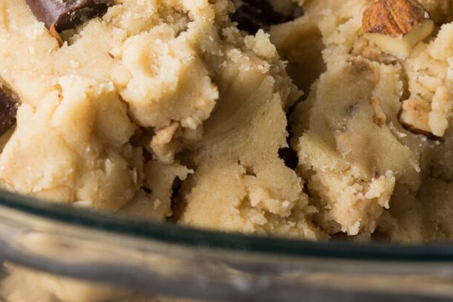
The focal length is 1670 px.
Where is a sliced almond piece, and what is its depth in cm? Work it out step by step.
Location: (397, 23)
Endpoints: (362, 17), (432, 31)
Size in the image = sqrt((432 - 362)^2 + (31 - 17)^2) = 71 px
Physical size ≈ 1.1 cm
Depth = focal length * physical size / size in the image = 1670 * 1.1 / 71 = 25.9 cm
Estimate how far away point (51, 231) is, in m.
0.214
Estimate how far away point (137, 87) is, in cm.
24.1
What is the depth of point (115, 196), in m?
0.242
